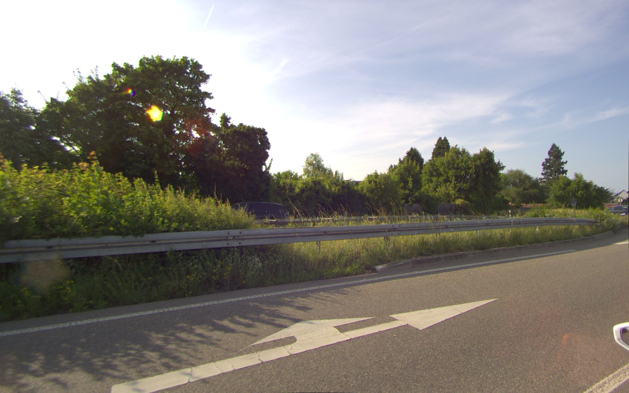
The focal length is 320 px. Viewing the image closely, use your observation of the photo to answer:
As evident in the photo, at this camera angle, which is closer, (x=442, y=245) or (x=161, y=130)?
(x=442, y=245)

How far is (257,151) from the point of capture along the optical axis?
997 inches

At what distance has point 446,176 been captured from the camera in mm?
49972

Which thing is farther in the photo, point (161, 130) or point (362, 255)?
point (161, 130)

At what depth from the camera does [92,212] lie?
5128mm

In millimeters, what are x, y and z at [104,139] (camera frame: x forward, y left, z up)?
(19808, 13032, 3492)

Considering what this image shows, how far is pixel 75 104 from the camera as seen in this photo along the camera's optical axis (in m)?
19.5

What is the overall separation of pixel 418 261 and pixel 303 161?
34637 millimetres

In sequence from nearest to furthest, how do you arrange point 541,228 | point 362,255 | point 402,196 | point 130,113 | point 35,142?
point 362,255
point 541,228
point 35,142
point 130,113
point 402,196

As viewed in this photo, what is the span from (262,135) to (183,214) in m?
21.7

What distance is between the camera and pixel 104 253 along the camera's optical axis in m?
4.99

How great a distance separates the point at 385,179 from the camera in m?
33.0

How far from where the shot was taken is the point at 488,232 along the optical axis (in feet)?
31.5

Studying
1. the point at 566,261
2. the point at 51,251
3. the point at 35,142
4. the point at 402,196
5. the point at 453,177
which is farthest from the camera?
the point at 453,177

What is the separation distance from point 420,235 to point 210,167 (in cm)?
1905

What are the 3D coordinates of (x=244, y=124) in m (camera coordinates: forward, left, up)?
(24.89, 5.55, 5.51)

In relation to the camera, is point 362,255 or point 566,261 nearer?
point 362,255

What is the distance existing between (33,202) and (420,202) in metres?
36.6

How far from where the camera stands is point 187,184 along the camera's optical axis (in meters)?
23.9

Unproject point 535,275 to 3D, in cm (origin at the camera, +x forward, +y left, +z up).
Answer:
(621, -421, -143)

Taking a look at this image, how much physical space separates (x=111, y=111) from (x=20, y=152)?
5.32 metres

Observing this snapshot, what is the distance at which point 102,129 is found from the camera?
1975 cm

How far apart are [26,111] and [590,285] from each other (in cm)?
2714
